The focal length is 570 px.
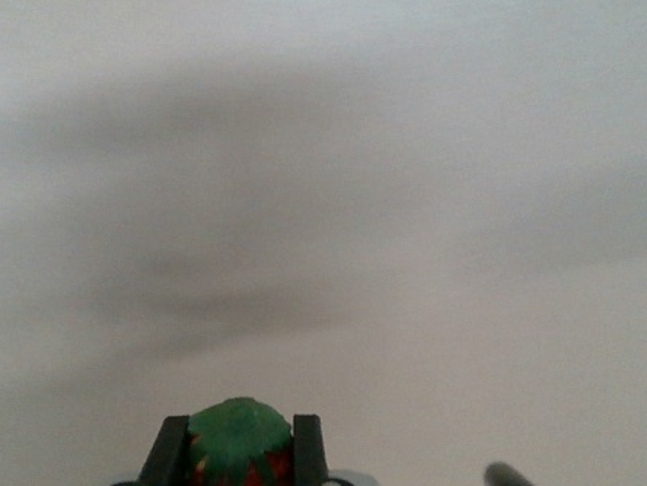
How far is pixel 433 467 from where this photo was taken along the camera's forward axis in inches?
13.16

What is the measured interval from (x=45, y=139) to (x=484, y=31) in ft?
0.67

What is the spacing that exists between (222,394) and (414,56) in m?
0.20

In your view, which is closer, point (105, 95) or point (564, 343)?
point (105, 95)

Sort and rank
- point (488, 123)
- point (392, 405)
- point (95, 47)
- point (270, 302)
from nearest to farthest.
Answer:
1. point (95, 47)
2. point (488, 123)
3. point (270, 302)
4. point (392, 405)

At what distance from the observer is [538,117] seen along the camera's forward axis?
0.26 metres

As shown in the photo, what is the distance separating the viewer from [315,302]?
292 millimetres

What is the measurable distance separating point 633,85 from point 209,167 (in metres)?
0.19

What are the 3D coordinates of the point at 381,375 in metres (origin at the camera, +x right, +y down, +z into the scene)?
(0.031, 0.072, 0.310)

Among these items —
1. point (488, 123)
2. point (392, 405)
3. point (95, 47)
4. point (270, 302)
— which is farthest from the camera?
point (392, 405)

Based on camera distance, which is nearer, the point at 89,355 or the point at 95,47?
the point at 95,47

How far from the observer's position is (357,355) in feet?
1.00

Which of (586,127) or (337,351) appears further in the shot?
(337,351)

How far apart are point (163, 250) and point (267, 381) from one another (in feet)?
0.30

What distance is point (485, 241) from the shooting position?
0.28 meters

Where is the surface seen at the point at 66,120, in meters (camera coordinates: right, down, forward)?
(-0.120, -0.057, 0.252)

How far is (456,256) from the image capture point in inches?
11.24

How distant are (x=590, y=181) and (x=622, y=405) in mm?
133

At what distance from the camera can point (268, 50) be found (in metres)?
0.25

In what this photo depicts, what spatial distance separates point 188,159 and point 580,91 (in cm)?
18.0

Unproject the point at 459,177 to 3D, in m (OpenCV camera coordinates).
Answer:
(0.063, -0.031, 0.271)

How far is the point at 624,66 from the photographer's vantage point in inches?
10.04

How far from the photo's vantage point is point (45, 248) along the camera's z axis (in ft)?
0.90
